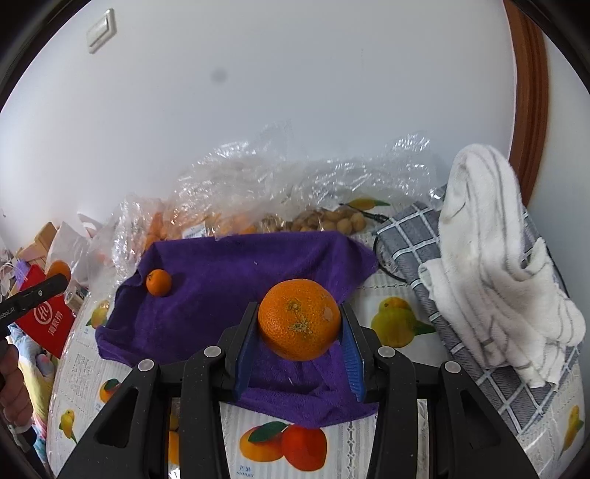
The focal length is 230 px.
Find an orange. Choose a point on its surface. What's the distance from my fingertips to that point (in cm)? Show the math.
Where the fingertips would meet: pixel (301, 314), depth ≈ 12.9 cm
Orange: pixel (298, 313), depth ≈ 10.0 cm
Ahead = object depth - fingertip depth = 10.0 - 12.9 = -2.9 cm
Right of the fingertips ≈ -0.2 cm
Down from the fingertips ≈ -0.9 cm
Straight-line distance = sqrt(ahead^2 + right^2 + down^2) = sqrt((-2.9)^2 + (-0.2)^2 + (-0.9)^2) = 3.0 cm
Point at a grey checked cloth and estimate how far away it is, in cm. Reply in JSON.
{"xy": [408, 237], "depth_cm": 25.5}
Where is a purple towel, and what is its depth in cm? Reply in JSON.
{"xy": [216, 276], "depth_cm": 31.1}
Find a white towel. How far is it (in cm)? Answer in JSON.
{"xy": [490, 308], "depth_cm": 14.8}
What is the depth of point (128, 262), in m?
0.344
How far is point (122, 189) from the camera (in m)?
0.414
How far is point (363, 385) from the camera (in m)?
0.063
